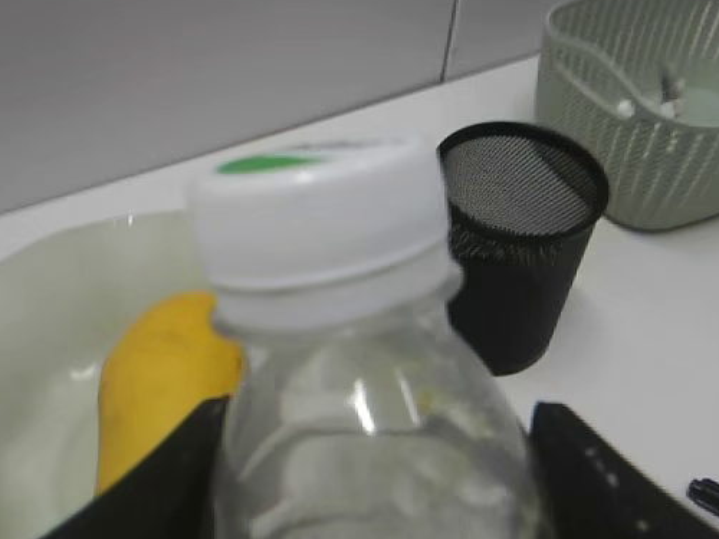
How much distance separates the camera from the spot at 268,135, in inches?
Maybe 19.7 in.
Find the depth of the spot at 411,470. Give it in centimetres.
Its depth is about 8.9 cm.
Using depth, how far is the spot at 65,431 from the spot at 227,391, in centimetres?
Close to 9.1 cm.
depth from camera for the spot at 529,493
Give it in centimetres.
Maybe 10.0 cm.
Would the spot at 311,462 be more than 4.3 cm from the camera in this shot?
Yep.
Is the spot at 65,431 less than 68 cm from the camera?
Yep.
